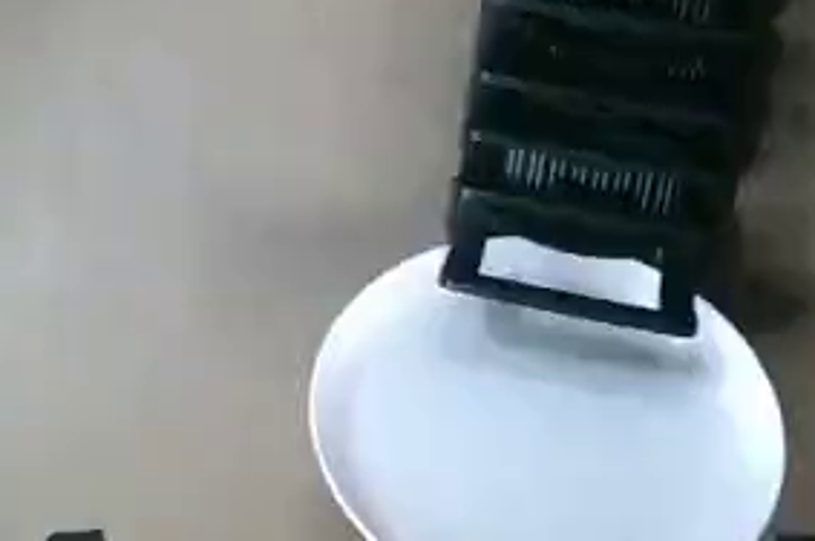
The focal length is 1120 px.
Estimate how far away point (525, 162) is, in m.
0.47
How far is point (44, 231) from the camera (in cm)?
54.3
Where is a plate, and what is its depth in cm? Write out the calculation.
Pixel: (565, 473)
Edges: (312, 405), (779, 497)
Apparent size = sqrt((779 - 312)^2 + (497 - 405)^2) = 476 px
Actual size ≈ 17.8 cm
Distance = focal length * actual size / apparent size = 1120 * 17.8 / 476 = 41.9 cm
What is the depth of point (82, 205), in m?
0.54
